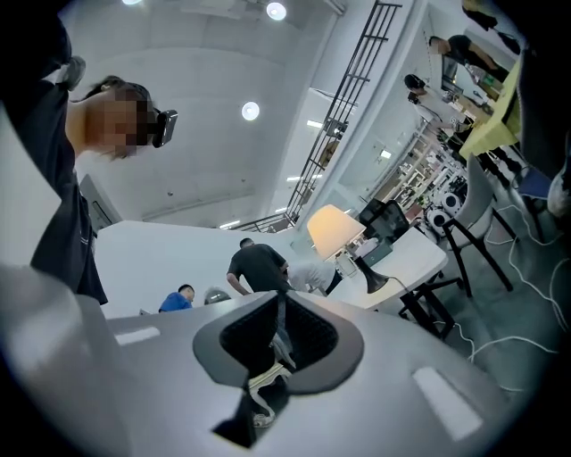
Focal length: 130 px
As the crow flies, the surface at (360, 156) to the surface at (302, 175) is 6.5 ft.
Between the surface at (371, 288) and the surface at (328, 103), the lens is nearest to the surface at (371, 288).
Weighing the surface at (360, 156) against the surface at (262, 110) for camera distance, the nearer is the surface at (360, 156).
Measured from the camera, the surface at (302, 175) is 14.5 ft away.
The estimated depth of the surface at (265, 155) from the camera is 16.4 ft.
